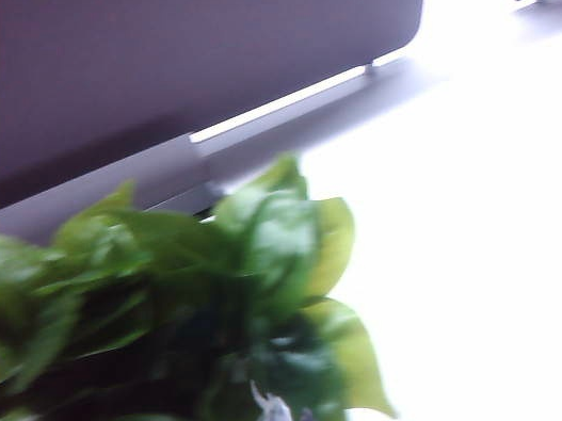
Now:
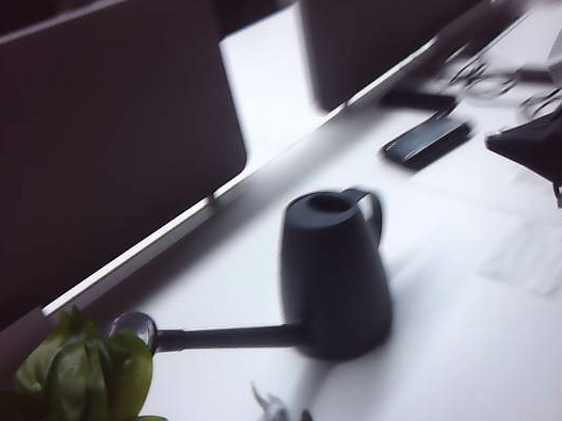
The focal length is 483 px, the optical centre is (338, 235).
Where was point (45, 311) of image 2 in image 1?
[191, 139]
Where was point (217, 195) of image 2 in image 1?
[375, 64]
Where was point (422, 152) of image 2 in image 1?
out of view
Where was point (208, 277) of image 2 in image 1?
[352, 152]
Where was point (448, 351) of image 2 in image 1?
out of view
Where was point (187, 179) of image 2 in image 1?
[354, 37]
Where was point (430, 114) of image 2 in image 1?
out of view
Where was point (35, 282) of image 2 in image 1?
[189, 108]
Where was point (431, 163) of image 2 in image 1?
out of view
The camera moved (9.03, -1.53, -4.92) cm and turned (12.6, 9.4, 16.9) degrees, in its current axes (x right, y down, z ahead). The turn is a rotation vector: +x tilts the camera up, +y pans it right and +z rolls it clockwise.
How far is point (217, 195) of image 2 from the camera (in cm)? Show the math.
In image 1: (375, 64)
Lens distortion: small
Without the rotation = (375, 64) rotated by (-12.6, -9.4, -16.9) degrees = (263, 183)
Disparity in x = 263 − 217 = 46 px
Pixels from centre = 263 − 338 = -75 px
Depth = (focal length × move right − pixels from centre × move ahead) ÷ disparity = (483 × 9.03 − (-75) × (-4.92)) ÷ 46 = (4361.49 − 369) ÷ 46 = 3992.49 ÷ 46 = 86.8 cm
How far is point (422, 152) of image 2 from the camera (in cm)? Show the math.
In image 1: out of view, so can't triangulate
Depth ≈ 86.1 cm
